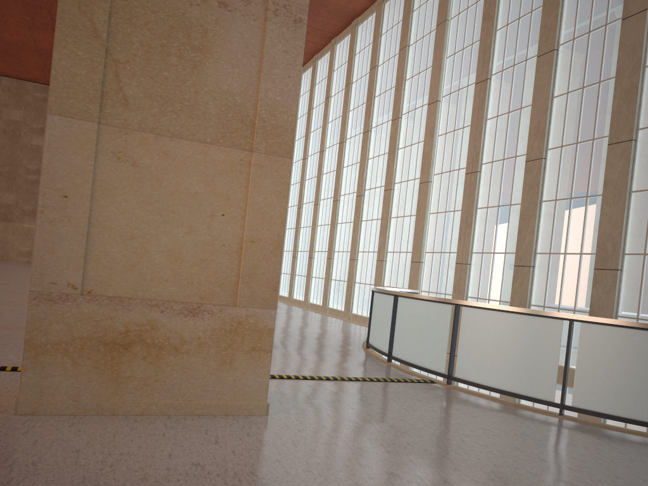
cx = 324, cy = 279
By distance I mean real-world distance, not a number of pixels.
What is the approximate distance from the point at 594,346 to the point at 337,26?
30.6m

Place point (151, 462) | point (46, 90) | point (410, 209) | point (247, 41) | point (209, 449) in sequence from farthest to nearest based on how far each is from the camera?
point (46, 90)
point (410, 209)
point (247, 41)
point (209, 449)
point (151, 462)

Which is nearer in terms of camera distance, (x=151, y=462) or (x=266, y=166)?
(x=151, y=462)

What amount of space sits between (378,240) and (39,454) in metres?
23.6

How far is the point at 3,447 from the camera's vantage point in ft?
17.9

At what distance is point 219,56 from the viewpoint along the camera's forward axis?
7.23m

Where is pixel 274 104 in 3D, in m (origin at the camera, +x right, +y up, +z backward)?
(-0.66, 2.35, -7.50)

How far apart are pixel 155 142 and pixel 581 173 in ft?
45.4

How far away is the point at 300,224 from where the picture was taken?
39.5 metres

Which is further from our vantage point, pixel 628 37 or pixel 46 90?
pixel 46 90

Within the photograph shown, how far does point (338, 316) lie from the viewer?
31876 mm

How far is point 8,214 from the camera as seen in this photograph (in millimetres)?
53605

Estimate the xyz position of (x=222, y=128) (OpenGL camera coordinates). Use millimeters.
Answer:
(-1322, 1972, -7287)

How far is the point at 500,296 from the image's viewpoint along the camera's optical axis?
63.7 feet

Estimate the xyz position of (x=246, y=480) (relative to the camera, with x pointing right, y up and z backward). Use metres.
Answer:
(-0.73, -1.89, -5.27)

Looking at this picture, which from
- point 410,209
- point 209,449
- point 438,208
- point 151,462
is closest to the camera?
point 151,462

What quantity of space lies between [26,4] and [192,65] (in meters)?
37.3

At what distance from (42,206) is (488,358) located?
8.02 meters

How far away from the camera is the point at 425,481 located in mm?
5753

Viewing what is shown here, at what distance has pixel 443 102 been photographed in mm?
23962

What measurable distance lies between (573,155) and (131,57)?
1428 cm

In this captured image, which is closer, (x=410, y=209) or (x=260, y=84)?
(x=260, y=84)

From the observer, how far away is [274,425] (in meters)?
7.21
